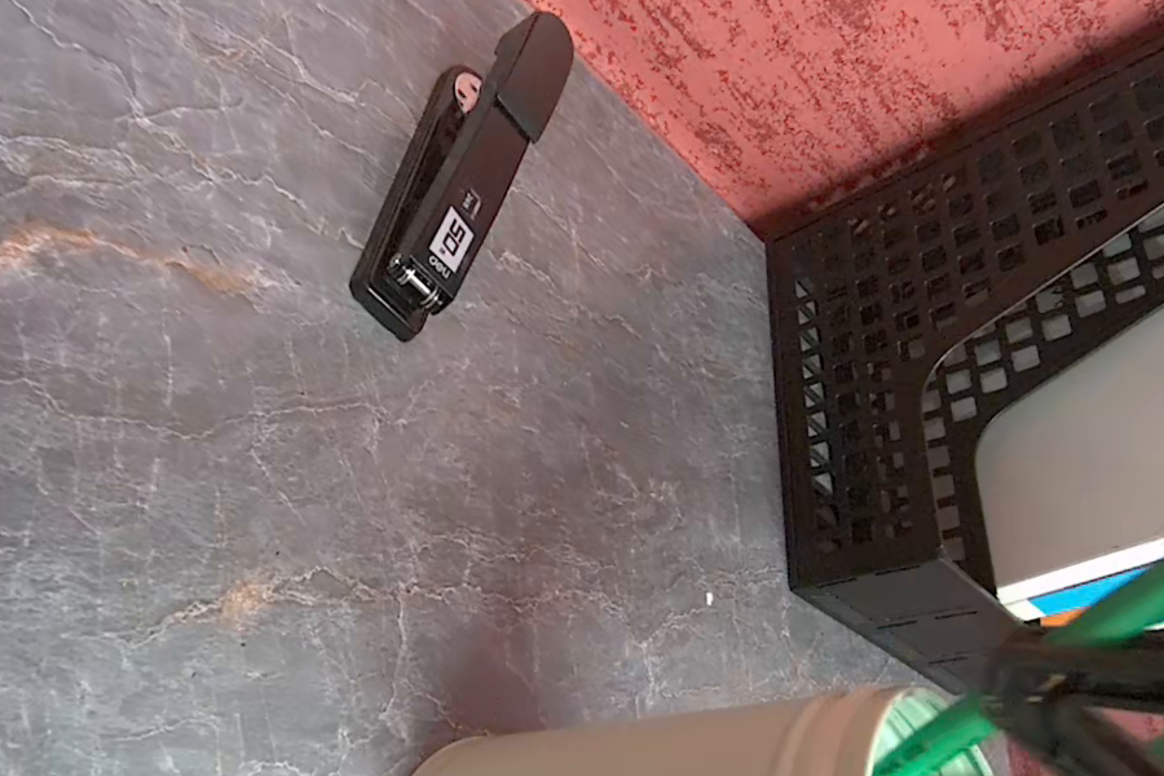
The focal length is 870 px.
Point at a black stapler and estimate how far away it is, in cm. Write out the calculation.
Location: (462, 177)
Edge pixels: (377, 321), (539, 12)
Size in pixels = sqrt((539 - 377)^2 + (321 - 12)^2) = 349 px
Actual size ≈ 14.6 cm
Depth = focal length * actual size / size in pixels = 870 * 14.6 / 349 = 36.4 cm
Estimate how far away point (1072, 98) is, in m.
0.52
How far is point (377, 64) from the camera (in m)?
0.38
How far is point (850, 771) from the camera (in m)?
0.20
